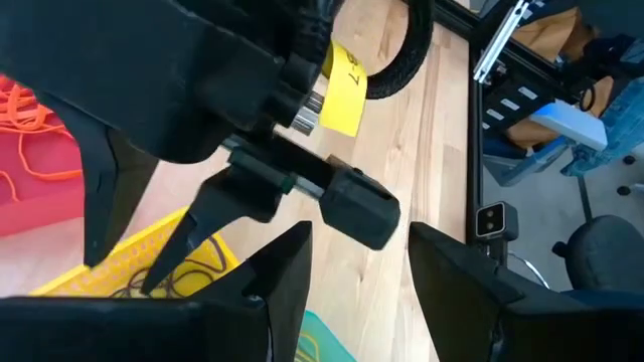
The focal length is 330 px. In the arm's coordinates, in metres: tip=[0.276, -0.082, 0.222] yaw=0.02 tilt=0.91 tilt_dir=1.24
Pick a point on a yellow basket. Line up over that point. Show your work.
Yellow basket: pixel (99, 282)
Where the gripper would land: (234, 315)
Error right in the image ≈ -0.109 m
Error up in the image ≈ 0.015 m
Image right, in the arm's axes = (cos(yaw), sin(yaw)) = (cos(0.02), sin(0.02)) = (1.000, 0.020)
Image up, in the arm's axes = (-sin(yaw), cos(yaw)) = (-0.020, 1.000)
Move = error right · image right + error up · image up = -0.109 · (1.000, 0.020) + 0.015 · (-0.020, 1.000) = (-0.109, 0.013) m
Target = tip + move = (0.276, -0.082) + (-0.109, 0.013) = (0.167, -0.069) m
Distance to move = √((-0.109)² + 0.013²) = 0.110 m
Already lined up (within 0.02 m)? 0.110 ≥ 0.02, so no
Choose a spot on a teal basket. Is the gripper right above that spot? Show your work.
Teal basket: pixel (320, 348)
Where the gripper would land: (234, 315)
Error right in the image ≈ 0.072 m
Error up in the image ≈ -0.027 m
Image right, in the arm's axes = (cos(yaw), sin(yaw)) = (cos(0.02), sin(0.02)) = (1.000, 0.020)
Image up, in the arm's axes = (-sin(yaw), cos(yaw)) = (-0.020, 1.000)
Move = error right · image right + error up · image up = 0.072 · (1.000, 0.020) + (-0.027) · (-0.020, 1.000) = (0.073, -0.026) m
Target = tip + move = (0.276, -0.082) + (0.073, -0.026) = (0.349, -0.108) m
Distance to move = √(0.073² + (-0.026)²) = 0.077 m
Lined up (within 0.02 m)? 0.077 ≥ 0.02, so no
